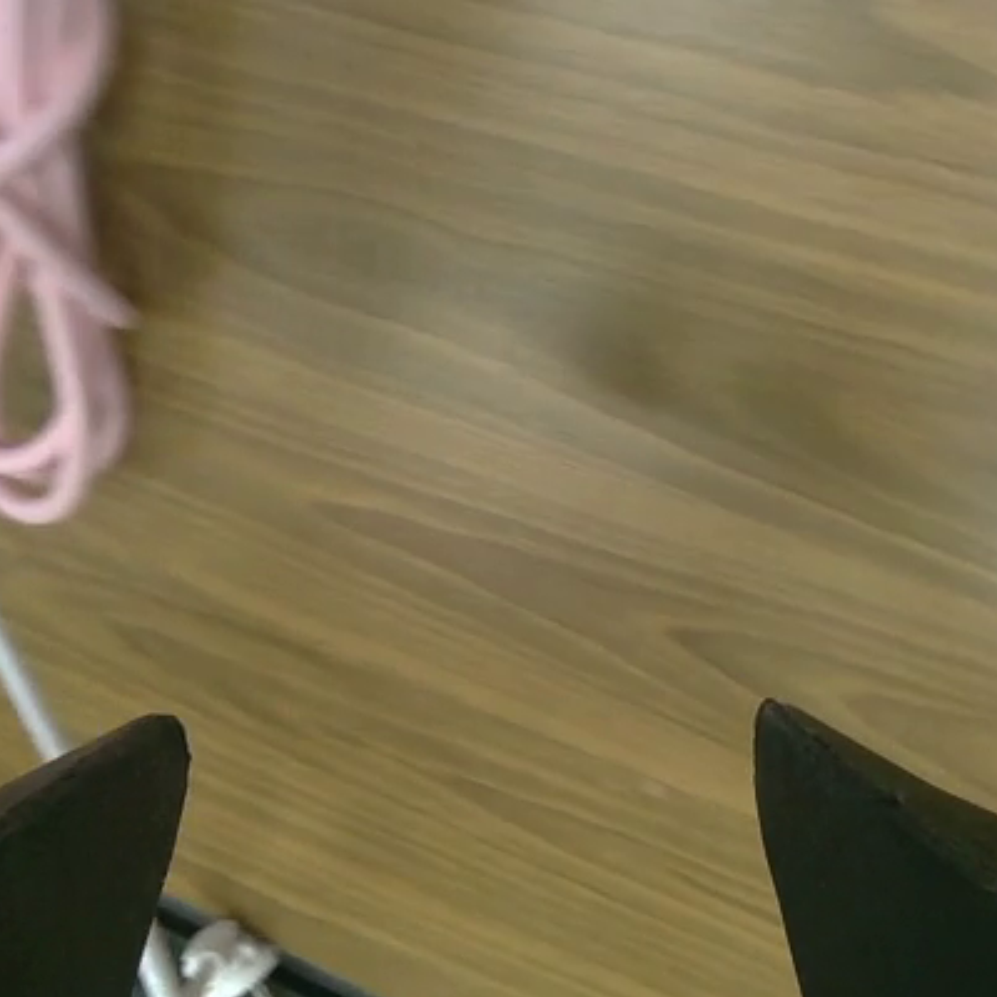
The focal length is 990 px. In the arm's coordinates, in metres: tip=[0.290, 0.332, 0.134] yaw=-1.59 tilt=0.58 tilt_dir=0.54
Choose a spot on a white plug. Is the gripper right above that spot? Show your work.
White plug: at (223, 968)
Where the gripper would land: (617, 530)
Gap right in the picture ≈ -0.136 m
Gap up in the picture ≈ -0.173 m
Picture right, in the arm's axes = (cos(yaw), sin(yaw)) = (cos(-1.59), sin(-1.59)) = (-0.019, -1.000)
Picture up, in the arm's axes = (-sin(yaw), cos(yaw)) = (1.000, -0.019)
Move = gap right × picture right + gap up × picture up = -0.136 × (-0.019, -1.000) + (-0.173) × (1.000, -0.019) = (-0.170, 0.139) m
New position = tip + move = (0.290, 0.332) + (-0.170, 0.139) = (0.120, 0.471) m
Distance to move = √((-0.170)² + 0.139²) = 0.220 m
Lined up (within 0.02 m)? 0.220 ≥ 0.02, so no
